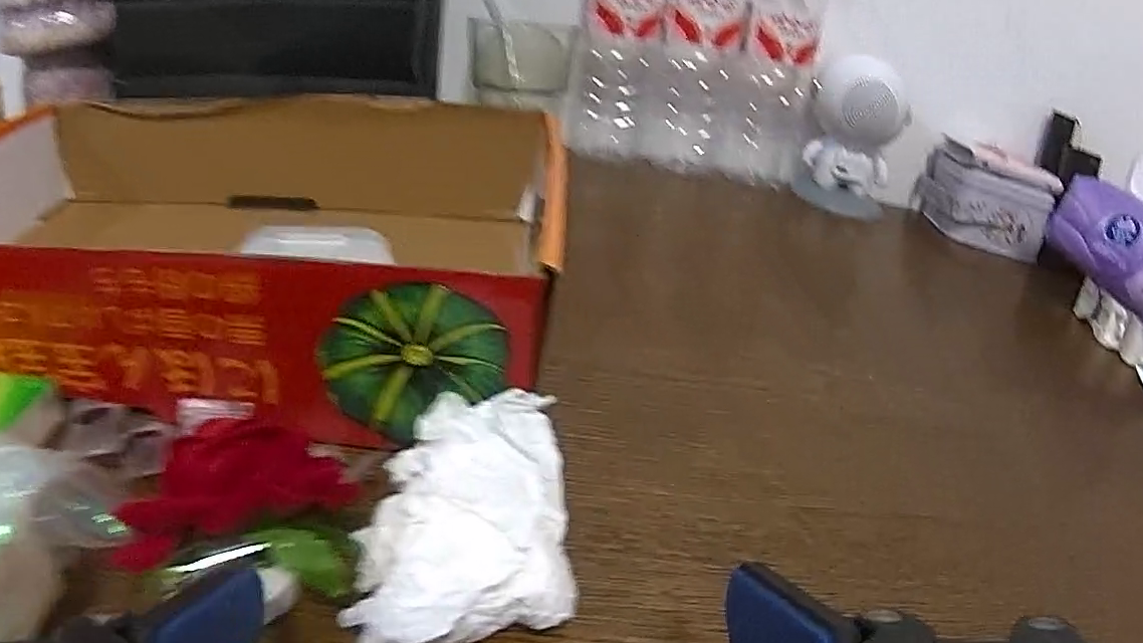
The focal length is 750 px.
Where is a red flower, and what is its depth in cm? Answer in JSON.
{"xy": [236, 488], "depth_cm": 17.1}
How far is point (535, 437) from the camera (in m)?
0.21
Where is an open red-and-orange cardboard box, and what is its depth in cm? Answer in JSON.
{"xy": [176, 323], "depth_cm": 22.6}
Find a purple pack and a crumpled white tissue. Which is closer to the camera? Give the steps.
Purple pack: pixel (1119, 246), depth ≈ 38.6 cm
Crumpled white tissue: pixel (467, 531), depth ≈ 18.5 cm
Comparison: 18.5 < 38.6
Closer to the camera: crumpled white tissue
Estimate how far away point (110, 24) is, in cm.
51.4
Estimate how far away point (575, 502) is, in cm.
24.2
